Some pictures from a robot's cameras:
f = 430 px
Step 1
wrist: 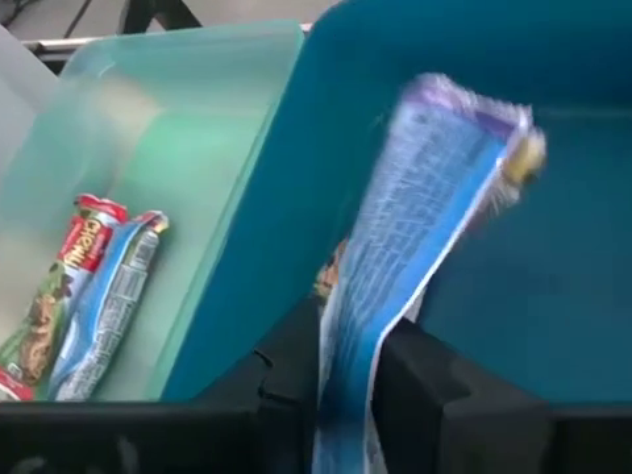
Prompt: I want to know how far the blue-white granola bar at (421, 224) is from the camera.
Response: The camera is 83mm from the blue-white granola bar at (421, 224).

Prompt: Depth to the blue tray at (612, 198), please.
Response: Approximately 173mm.

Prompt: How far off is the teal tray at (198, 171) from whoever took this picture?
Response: About 281mm.

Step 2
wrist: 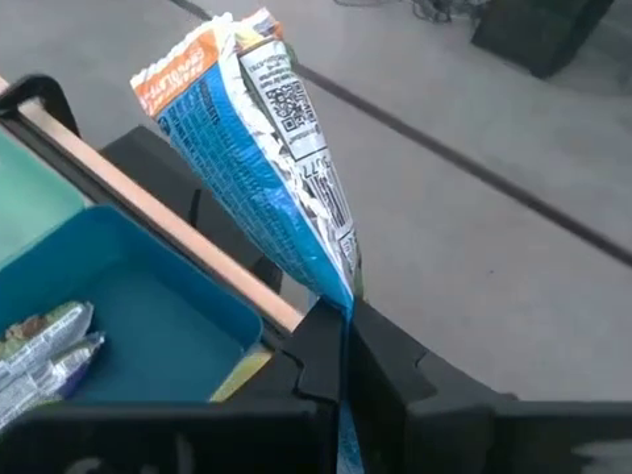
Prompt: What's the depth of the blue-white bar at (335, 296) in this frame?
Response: The depth is 97mm.

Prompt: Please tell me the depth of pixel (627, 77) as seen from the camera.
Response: 2456mm, roughly.

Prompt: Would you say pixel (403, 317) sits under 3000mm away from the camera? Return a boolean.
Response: true

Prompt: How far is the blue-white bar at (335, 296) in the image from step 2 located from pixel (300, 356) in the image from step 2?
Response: 27mm or so.

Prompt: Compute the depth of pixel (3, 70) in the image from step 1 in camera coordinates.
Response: Its depth is about 250mm.

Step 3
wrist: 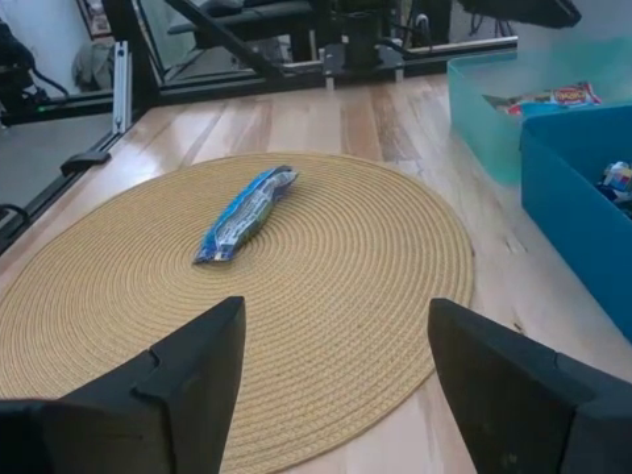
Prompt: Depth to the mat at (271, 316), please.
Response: The camera is 279mm from the mat at (271, 316).

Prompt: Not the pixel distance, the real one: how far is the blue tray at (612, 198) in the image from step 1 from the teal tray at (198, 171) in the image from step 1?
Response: It's about 226mm.

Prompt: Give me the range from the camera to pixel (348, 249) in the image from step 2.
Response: Looks like 101mm.

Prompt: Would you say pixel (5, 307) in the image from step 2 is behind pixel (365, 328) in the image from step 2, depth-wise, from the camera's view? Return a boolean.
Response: true

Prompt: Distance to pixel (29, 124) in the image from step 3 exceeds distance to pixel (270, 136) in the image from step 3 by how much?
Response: by 193mm

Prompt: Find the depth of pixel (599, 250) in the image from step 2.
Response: Looks like 1686mm.

